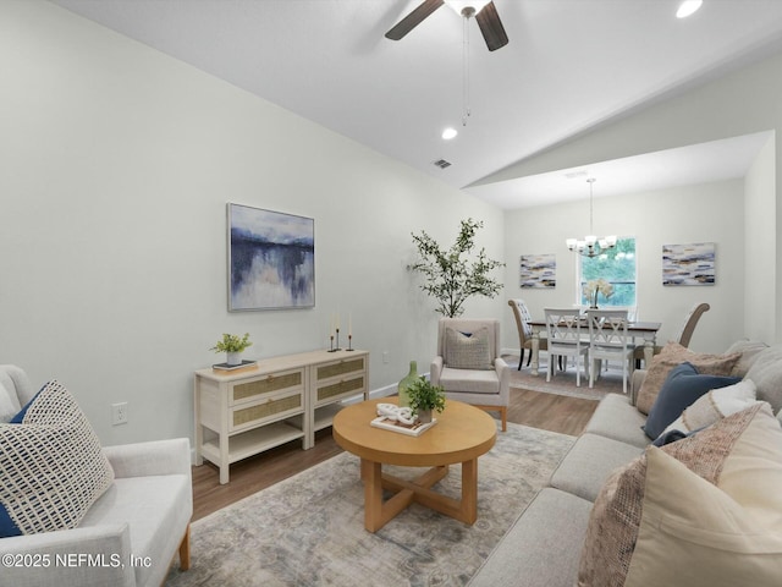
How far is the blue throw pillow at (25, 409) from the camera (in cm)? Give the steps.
Edges: (47, 383), (9, 423)
Actual span ≈ 17.5 cm
Span in pixels = √((47 - 9)² + (423 - 383)²) = 55 px
Focal length ≈ 380 px
Depth = focal length · actual span / span in pixels = 380 · 17.5 / 55 = 120.9 cm
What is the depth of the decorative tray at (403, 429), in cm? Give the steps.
Edges: (370, 422), (434, 424)
Actual span ≈ 35.2 cm
Span in pixels = √((434 - 370)² + (424 - 422)²) = 64 px
Depth = focal length · actual span / span in pixels = 380 · 35.2 / 64 = 209.0 cm
